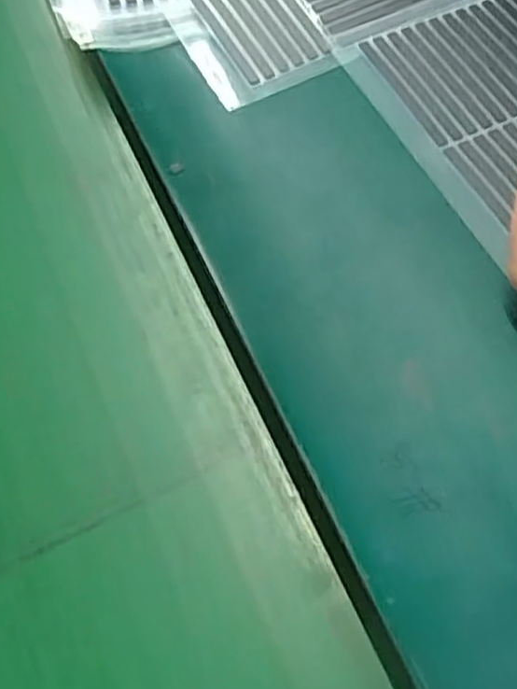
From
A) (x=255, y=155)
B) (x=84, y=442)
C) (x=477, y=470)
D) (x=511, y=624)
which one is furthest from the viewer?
(x=255, y=155)

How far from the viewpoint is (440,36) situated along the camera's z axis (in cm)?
28.6

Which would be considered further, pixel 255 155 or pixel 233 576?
pixel 255 155

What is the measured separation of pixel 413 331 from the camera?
223mm

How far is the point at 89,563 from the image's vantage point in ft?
0.697

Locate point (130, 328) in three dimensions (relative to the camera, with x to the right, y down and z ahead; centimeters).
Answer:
(-4.1, -0.6, 25.0)

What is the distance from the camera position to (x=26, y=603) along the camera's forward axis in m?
0.209

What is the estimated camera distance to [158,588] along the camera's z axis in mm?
207

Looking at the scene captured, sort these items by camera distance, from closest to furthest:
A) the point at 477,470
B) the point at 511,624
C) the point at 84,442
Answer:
1. the point at 511,624
2. the point at 477,470
3. the point at 84,442

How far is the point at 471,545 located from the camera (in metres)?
0.187

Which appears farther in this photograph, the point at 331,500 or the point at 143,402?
the point at 143,402

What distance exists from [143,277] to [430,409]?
0.359 feet

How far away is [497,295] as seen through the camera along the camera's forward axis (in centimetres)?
22.4

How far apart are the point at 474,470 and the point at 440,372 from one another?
0.102 feet

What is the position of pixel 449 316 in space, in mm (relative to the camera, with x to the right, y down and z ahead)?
(59, -9, 224)

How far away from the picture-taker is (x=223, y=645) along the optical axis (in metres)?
0.197

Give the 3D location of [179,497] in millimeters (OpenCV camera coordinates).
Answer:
(-21, 43, 218)

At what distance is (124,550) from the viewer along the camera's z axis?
0.213 m

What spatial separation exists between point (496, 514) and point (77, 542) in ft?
0.376

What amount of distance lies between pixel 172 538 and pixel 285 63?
0.589 feet

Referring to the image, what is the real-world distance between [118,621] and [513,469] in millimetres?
112

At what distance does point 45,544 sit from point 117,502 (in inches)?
0.84

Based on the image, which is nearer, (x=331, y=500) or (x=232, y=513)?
(x=331, y=500)
